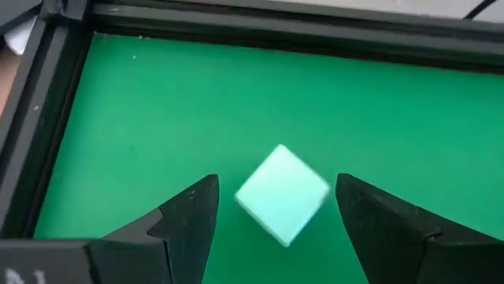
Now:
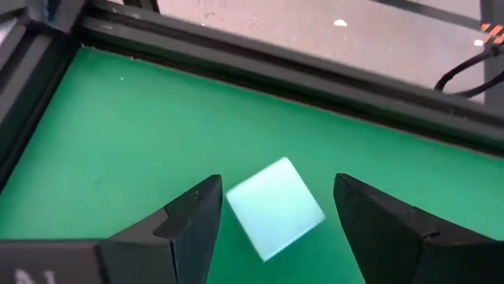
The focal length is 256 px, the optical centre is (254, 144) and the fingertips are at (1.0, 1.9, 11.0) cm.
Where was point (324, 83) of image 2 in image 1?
[322, 28]
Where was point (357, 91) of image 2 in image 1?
[356, 32]
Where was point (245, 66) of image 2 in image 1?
[244, 26]
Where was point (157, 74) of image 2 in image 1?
[165, 49]
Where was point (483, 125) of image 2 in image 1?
[490, 43]
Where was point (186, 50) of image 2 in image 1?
[187, 19]
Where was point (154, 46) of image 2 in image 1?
[158, 21]
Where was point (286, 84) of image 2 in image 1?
[285, 36]
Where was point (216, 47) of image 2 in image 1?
[214, 12]
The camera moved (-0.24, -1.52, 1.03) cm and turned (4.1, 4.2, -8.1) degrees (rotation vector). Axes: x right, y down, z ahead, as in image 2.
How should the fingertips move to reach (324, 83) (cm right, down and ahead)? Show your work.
In image 1: (322, 28)
Lens distortion: small
Without the rotation = (322, 28) rotated by (-4.1, -4.2, 8.1) degrees = (314, 60)
Shift in y = 60 - 83 = -23 px
Pixels from centre = 60 - 144 = -84 px
Depth = (focal length · move down - pixels from centre · move ahead) / shift = (256 · (-1.52) - (-84) · 1.03) / (-23) = (-389.12 - (-86.52)) / (-23) = -302.6 / (-23) = 13.2 cm
Right of the camera = (x - centre x) · depth / focal length = (324 - 254) · 13.2 / 256 = 3.6 cm
Down from the camera = (y - centre y) · depth / focal length = (83 - 144) · 13.2 / 256 = -3.1 cm
From the fingertips = (right, down, depth) - fingertips = (3.6, -3.1, 13.2) - (1.0, 1.9, 11.0) = (2.6, -5.0, 2.2) cm
Between the fingers? no
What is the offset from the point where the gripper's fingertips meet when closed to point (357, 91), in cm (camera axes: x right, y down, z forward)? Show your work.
In image 1: (356, 32)
Lens distortion: small
Without the rotation = (356, 32) rotated by (-4.1, -4.2, 8.1) degrees = (345, 69)
Shift in y = 69 - 91 = -22 px
Pixels from centre = 69 - 144 = -75 px
Depth = (focal length · move down - pixels from centre · move ahead) / shift = (256 · (-1.52) - (-75) · 1.03) / (-22) = (-389.12 - (-77.25)) / (-22) = -311.87 / (-22) = 14.2 cm
Right of the camera = (x - centre x) · depth / focal length = (357 - 254) · 14.2 / 256 = 5.7 cm
Down from the camera = (y - centre y) · depth / focal length = (91 - 144) · 14.2 / 256 = -2.9 cm
From the fingertips = (right, down, depth) - fingertips = (5.7, -2.9, 14.2) - (1.0, 1.9, 11.0) = (4.7, -4.8, 3.2) cm
Between the fingers? no
